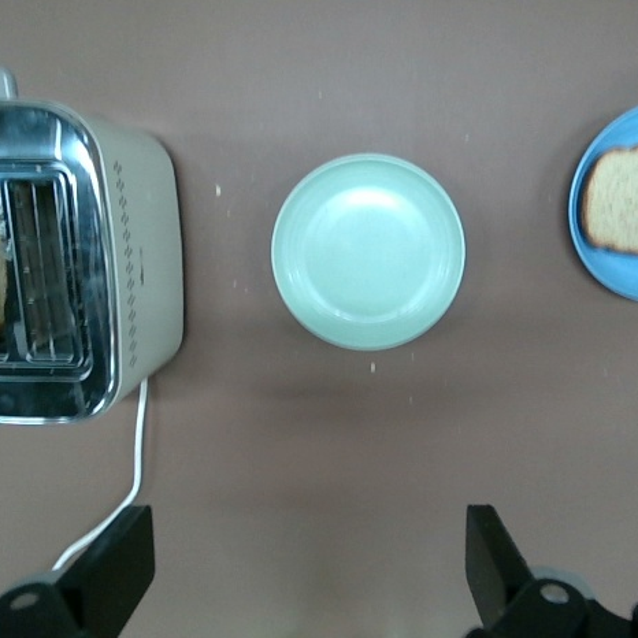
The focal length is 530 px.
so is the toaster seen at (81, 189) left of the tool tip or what Yes
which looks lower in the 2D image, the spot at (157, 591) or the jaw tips The spot at (157, 591)
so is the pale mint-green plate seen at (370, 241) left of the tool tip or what No
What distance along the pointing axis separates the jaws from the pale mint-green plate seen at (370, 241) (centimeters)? Roughly 41.0 centimeters
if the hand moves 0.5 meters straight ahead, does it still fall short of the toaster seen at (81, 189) No
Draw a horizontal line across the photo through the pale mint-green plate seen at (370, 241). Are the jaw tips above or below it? Below
